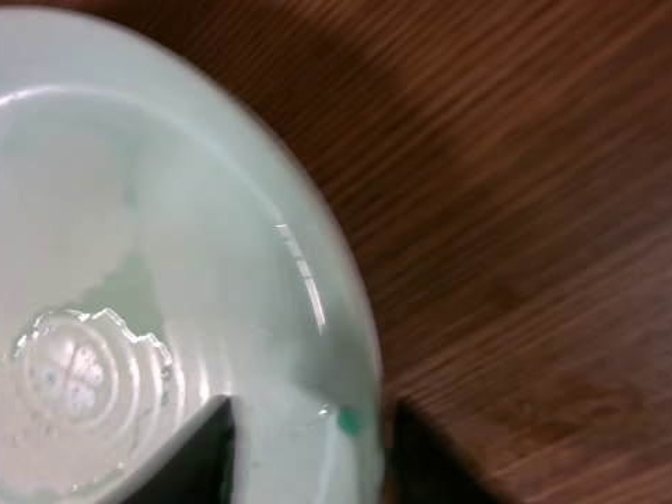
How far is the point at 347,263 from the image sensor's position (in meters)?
0.115

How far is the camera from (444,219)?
11.6 cm

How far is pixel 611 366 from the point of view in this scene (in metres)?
0.112

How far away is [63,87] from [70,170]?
0.86 inches

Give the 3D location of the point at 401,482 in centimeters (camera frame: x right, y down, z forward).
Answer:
(1.2, 4.3, 8.6)

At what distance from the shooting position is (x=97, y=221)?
0.122 m

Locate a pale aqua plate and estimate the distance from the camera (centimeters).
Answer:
(80,266), 12.5 centimeters

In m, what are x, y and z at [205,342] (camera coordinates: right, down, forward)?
(-0.035, 0.024, 0.120)

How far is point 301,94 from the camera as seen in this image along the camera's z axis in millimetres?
120

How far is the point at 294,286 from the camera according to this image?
114mm

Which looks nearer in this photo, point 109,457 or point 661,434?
point 661,434

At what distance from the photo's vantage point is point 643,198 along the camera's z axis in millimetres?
107

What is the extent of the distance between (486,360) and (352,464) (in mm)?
43

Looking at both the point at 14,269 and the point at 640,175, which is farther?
the point at 14,269

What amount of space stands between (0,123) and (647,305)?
0.575 feet

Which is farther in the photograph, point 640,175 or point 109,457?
point 109,457

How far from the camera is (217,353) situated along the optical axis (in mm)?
120

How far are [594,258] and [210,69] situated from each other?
4.35 inches
